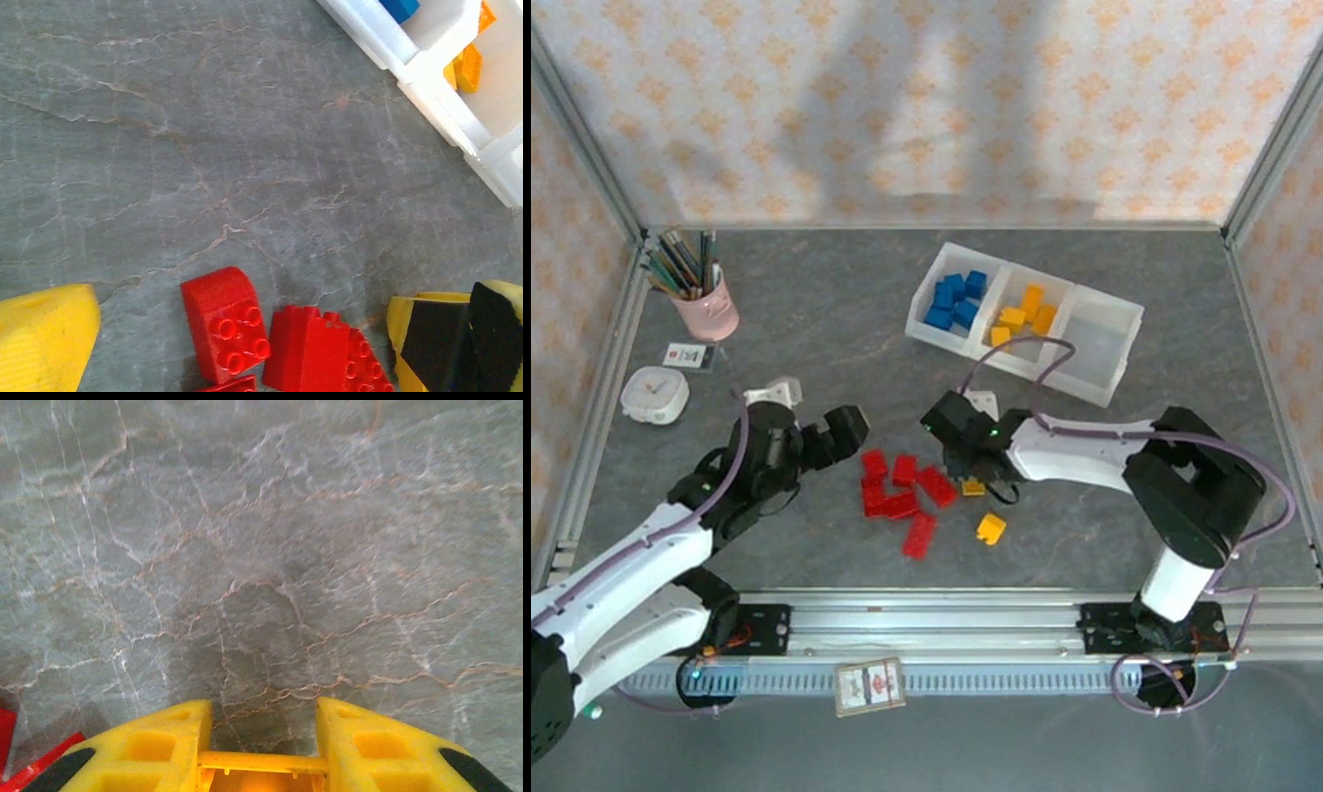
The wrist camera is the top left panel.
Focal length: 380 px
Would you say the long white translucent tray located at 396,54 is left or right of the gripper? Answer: For the long white translucent tray located at 396,54, it's right.
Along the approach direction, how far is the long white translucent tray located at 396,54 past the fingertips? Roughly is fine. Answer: 10 inches more.
